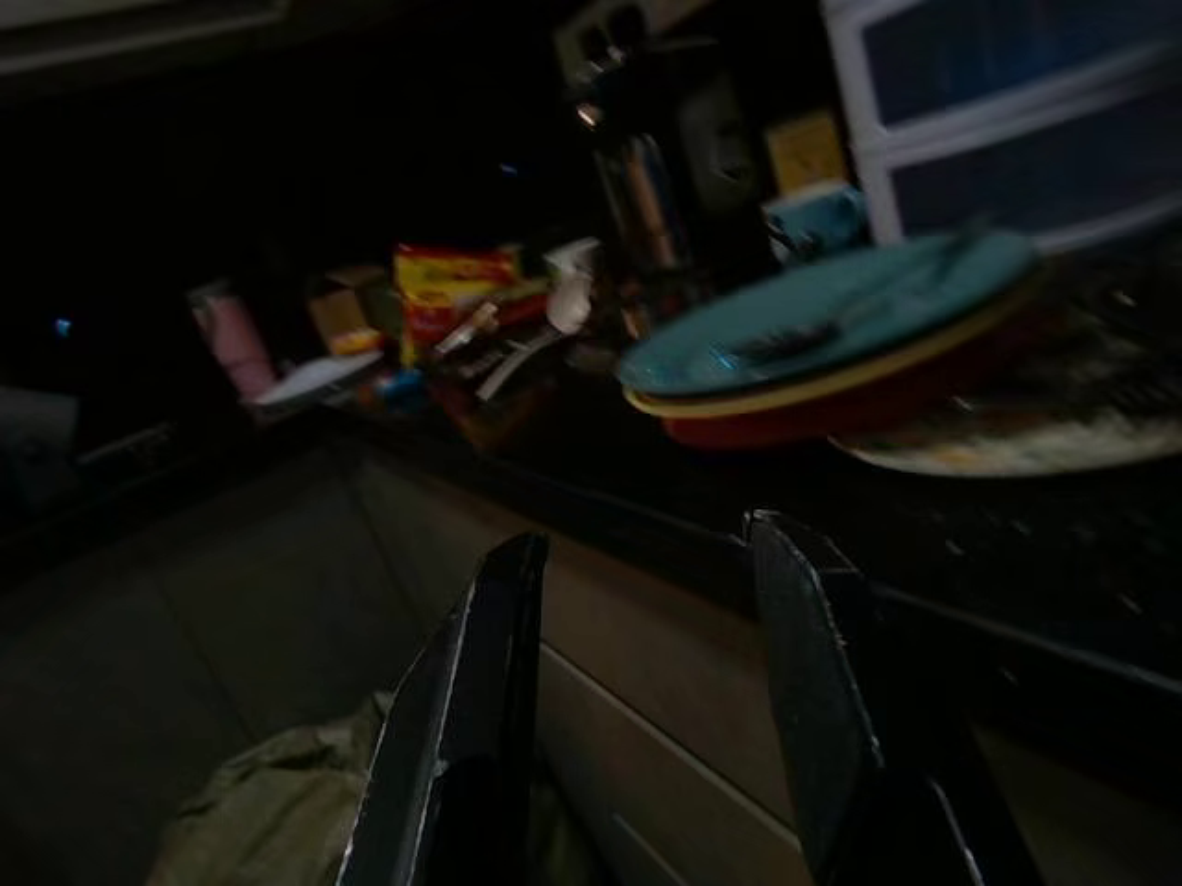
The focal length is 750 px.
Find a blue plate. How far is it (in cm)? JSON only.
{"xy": [913, 287], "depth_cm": 39.7}
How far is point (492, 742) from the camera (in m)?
0.068
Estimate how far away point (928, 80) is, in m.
0.510
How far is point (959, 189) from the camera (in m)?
0.522
